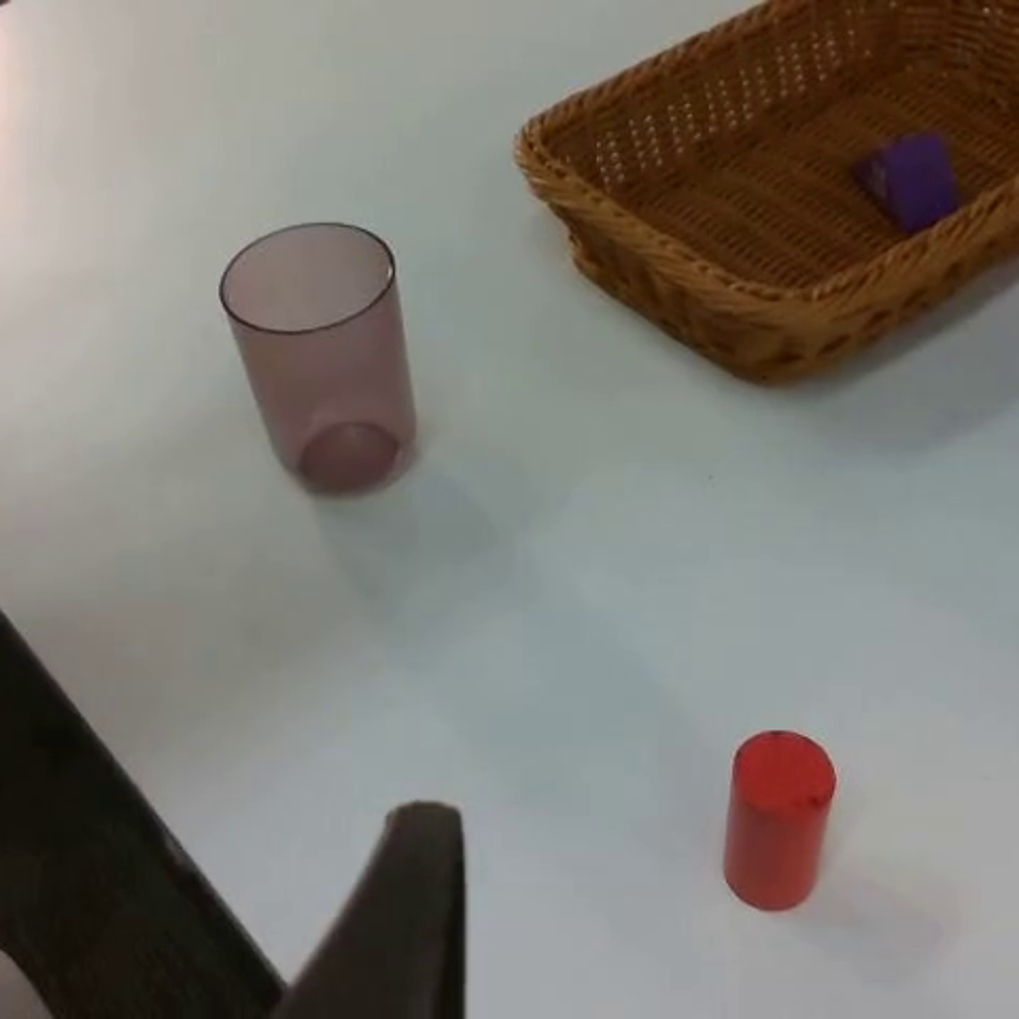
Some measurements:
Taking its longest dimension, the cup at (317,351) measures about 11.2 cm.
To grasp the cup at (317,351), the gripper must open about 6.4 cm.
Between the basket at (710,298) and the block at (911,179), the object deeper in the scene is the block.
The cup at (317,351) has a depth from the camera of 48.9 cm.
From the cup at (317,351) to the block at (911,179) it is 30.9 cm.
